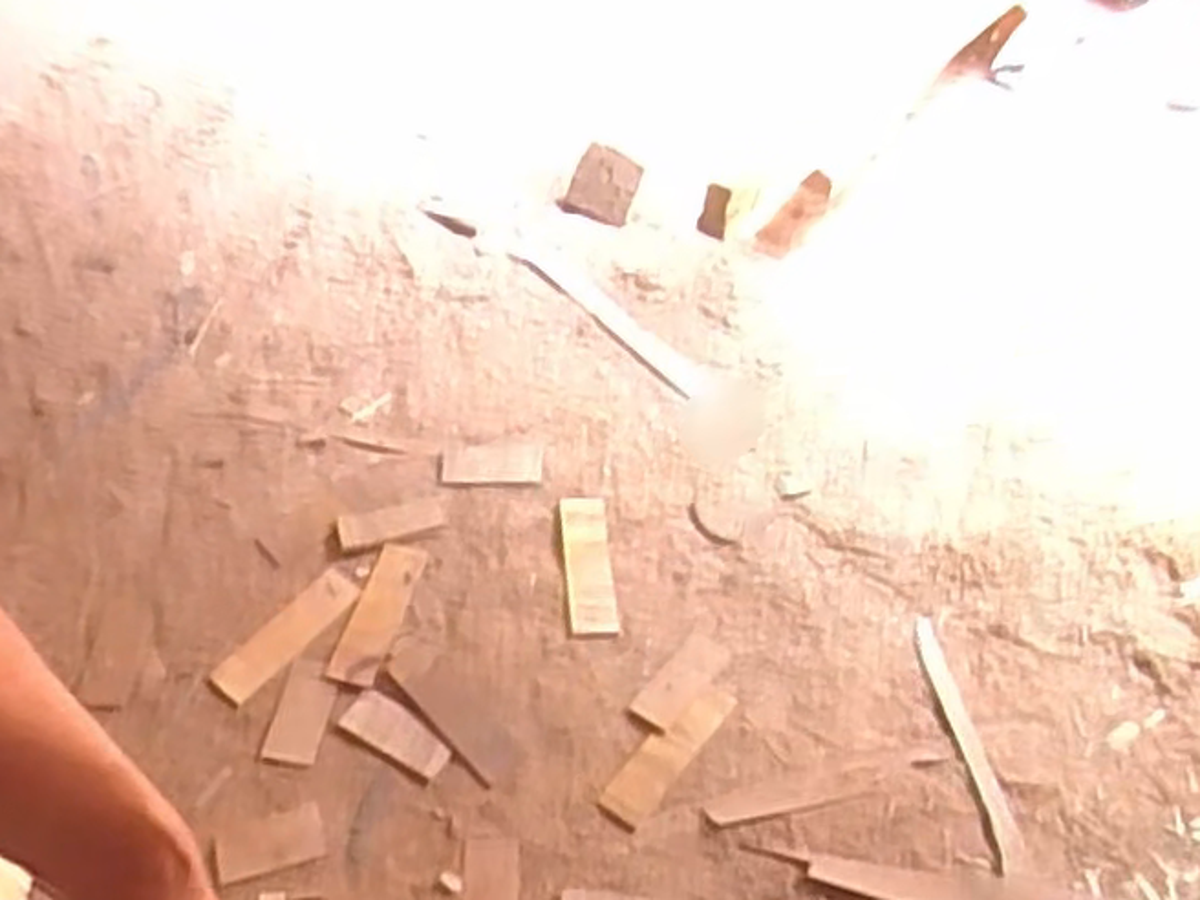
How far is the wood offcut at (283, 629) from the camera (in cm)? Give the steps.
Edges: (219, 693), (351, 577)
True size: about 20.5 cm
Apparent size = sqrt((351 - 219)^2 + (693 - 577)^2) = 176 px
Focal length: about 1220 px
Distance from the camera = focal length * true size / apparent size = 1220 * 20.5 / 176 = 142.1 cm
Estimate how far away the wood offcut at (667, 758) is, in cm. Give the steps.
Edges: (719, 688), (613, 819)
True size: about 17.6 cm
Apparent size = sqrt((719 - 613)^2 + (819 - 688)^2) = 169 px
Distance from the camera = focal length * true size / apparent size = 1220 * 17.6 / 169 = 127.1 cm
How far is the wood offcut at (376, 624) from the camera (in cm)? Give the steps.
Edges: (410, 545), (345, 683)
True size: about 18.0 cm
Apparent size = sqrt((410 - 345)^2 + (683 - 545)^2) = 153 px
Distance from the camera = focal length * true size / apparent size = 1220 * 18.0 / 153 = 143.5 cm
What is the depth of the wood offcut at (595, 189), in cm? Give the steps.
Edges: (616, 149), (589, 218)
True size: about 10.7 cm
Apparent size = sqrt((616 - 589)^2 + (218 - 149)^2) = 74 px
Distance from the camera = focal length * true size / apparent size = 1220 * 10.7 / 74 = 176.4 cm
